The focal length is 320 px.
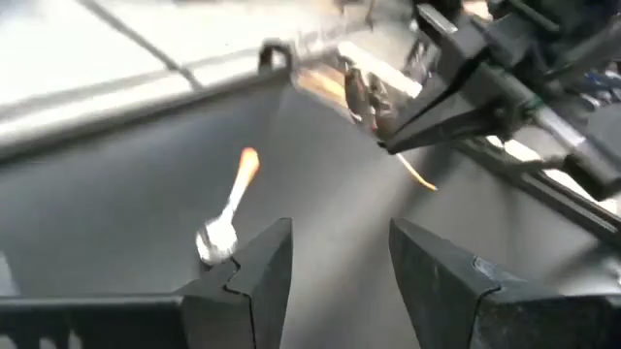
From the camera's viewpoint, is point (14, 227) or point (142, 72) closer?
point (14, 227)

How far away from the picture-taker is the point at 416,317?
0.085m

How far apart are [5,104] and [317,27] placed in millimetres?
2722

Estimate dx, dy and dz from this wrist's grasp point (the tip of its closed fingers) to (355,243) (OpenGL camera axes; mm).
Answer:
(47, -70, -315)

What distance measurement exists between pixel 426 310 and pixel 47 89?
2.187 meters

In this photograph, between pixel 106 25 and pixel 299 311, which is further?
pixel 106 25

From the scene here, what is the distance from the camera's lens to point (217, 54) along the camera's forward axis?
2374mm

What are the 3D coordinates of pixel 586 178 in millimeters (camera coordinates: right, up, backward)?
(142, -1, -162)

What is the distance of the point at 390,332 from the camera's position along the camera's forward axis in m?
0.351

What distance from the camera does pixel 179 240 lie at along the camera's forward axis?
0.357m

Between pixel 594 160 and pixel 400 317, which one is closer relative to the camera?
pixel 594 160

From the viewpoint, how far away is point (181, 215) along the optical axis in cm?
38.1

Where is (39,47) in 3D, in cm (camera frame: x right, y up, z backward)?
(-166.6, 79.4, -188.9)

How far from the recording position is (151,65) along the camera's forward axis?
81.23 inches

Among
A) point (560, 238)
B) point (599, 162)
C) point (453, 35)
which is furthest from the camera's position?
point (560, 238)

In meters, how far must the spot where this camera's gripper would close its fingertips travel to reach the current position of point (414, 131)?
0.125

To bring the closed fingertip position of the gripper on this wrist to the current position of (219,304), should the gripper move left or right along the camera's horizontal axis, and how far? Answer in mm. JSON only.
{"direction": "left", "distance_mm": 23}

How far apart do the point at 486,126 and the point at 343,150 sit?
1.198ft

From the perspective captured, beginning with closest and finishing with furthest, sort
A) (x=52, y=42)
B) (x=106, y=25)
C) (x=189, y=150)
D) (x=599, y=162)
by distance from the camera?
(x=599, y=162), (x=189, y=150), (x=52, y=42), (x=106, y=25)

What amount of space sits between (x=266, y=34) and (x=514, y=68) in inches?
119.17

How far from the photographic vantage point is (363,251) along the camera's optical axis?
16.51 inches

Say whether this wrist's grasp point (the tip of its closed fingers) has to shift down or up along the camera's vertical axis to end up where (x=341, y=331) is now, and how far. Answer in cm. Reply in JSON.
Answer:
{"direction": "down", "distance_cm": 14.7}

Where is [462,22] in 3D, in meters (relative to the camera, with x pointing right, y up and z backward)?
(0.102, 0.106, -0.213)

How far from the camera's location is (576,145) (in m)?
0.158

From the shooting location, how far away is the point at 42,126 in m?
0.396

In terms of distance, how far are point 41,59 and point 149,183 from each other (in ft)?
6.834

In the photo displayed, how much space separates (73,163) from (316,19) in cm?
361.8
